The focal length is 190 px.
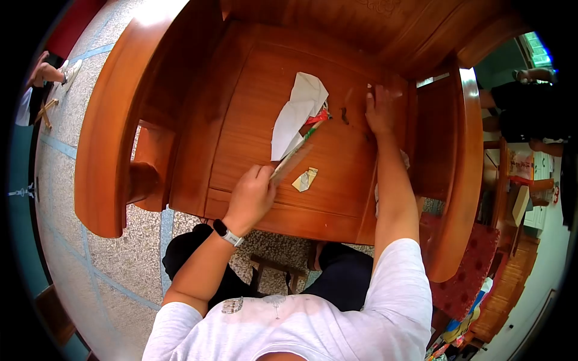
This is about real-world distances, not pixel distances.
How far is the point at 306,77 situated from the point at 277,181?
0.833 ft

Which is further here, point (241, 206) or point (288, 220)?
point (288, 220)

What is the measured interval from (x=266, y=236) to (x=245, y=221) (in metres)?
0.520

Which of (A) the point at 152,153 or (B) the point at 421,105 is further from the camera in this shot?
(B) the point at 421,105

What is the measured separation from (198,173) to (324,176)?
0.289m

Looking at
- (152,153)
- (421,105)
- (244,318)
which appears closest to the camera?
(244,318)

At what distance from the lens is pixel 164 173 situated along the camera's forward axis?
1.096 ft

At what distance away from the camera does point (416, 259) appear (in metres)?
0.210

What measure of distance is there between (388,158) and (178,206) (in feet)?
1.584

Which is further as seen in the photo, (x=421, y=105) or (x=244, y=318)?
(x=421, y=105)

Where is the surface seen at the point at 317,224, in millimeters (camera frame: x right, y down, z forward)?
(58, 99, 434)

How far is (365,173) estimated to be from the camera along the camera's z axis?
44.5 cm

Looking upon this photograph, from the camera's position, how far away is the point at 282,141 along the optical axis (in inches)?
15.11

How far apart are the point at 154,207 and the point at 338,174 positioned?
0.443m

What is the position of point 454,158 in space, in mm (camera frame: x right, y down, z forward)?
(350, -53, 285)

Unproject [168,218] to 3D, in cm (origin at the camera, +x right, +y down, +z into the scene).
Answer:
(-58.7, 16.5, 72.0)

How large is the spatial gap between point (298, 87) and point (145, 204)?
0.446 m

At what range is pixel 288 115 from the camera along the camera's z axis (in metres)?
0.386

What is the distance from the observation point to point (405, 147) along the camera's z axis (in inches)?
17.73

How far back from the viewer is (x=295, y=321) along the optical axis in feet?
0.665

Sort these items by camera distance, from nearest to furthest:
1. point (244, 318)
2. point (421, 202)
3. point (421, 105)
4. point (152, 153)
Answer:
point (244, 318)
point (152, 153)
point (421, 105)
point (421, 202)

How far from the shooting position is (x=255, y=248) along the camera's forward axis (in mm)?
807

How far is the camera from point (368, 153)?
444 millimetres
